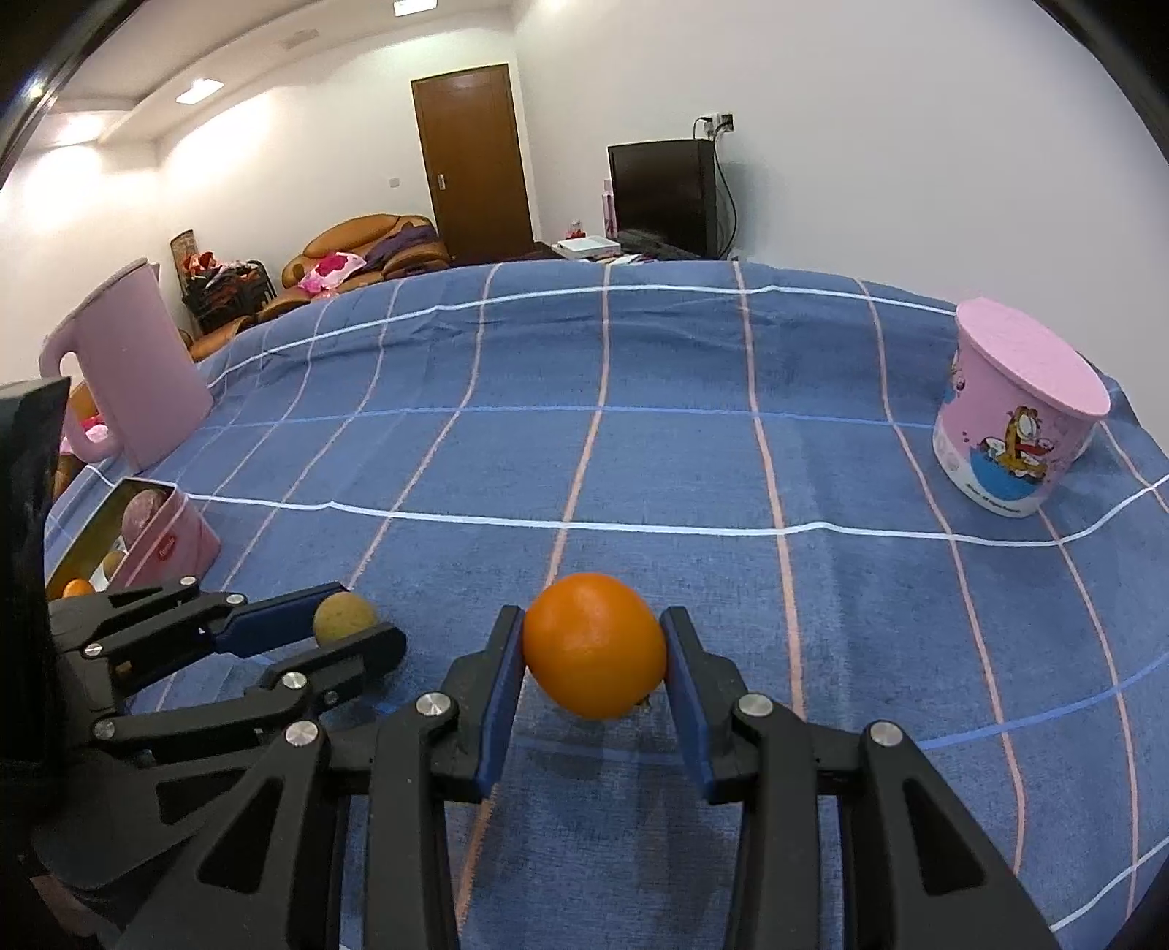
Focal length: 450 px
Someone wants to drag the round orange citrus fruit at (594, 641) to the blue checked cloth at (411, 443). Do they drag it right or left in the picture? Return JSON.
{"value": "left"}
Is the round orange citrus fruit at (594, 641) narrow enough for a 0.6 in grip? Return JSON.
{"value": false}
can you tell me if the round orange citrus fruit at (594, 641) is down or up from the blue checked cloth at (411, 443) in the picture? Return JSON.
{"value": "down"}
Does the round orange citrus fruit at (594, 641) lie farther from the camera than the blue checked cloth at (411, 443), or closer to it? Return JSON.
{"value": "closer"}
